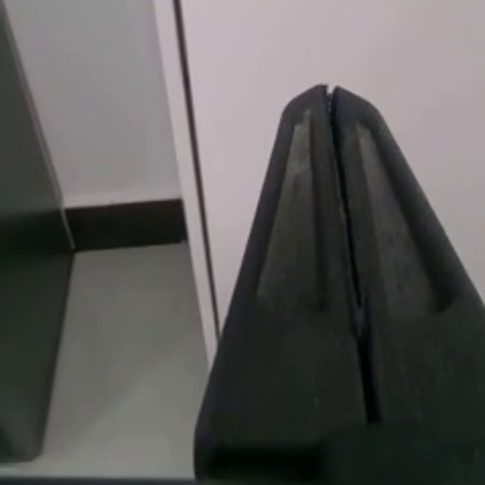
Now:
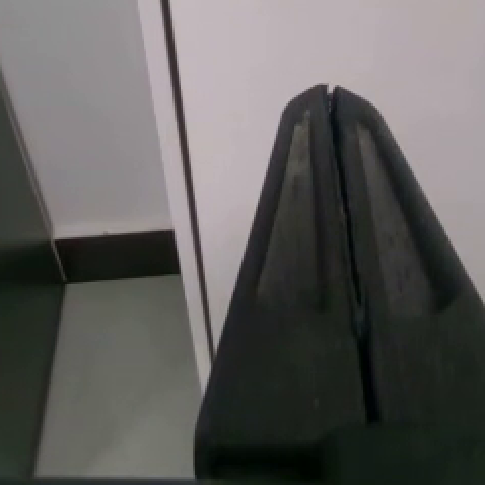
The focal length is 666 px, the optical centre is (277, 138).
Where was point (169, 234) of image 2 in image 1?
[177, 203]
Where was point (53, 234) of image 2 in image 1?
[63, 203]
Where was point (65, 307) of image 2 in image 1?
[74, 275]
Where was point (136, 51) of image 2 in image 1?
[142, 26]
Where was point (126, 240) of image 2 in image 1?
[134, 208]
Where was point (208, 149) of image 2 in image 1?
[209, 95]
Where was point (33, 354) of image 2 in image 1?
[45, 313]
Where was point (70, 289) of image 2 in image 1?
[78, 257]
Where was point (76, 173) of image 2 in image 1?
[84, 145]
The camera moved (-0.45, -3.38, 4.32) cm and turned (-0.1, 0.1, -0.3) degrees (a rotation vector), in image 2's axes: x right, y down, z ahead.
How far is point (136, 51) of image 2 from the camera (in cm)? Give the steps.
In image 1: (142, 26)
Lens distortion: small
Corrected for the turn = (142, 26) rotated by (0.1, -0.1, 0.3) degrees = (141, 24)
Shift in y = 24 - 51 = -27 px
Pixels from centre = 24 - 138 = -114 px
Depth = (focal length * move down - pixels from centre * move ahead) / shift = (666 * (-3.38) - (-114) * 4.32) / (-27) = (-2251.08 - (-492.48)) / (-27) = -1758.6 / (-27) = 65.1 cm
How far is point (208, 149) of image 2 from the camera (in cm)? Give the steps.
In image 1: (209, 95)
Lens distortion: small
Corrected for the turn = (209, 95) rotated by (0.1, -0.1, 0.3) degrees = (208, 93)
Shift in y = 93 - 149 = -56 px
Pixels from centre = 93 - 138 = -45 px
Depth = (focal length * move down - pixels from centre * move ahead) / shift = (666 * (-3.38) - (-45) * 4.32) / (-56) = (-2251.08 - (-194.4)) / (-56) = -2056.68 / (-56) = 36.7 cm
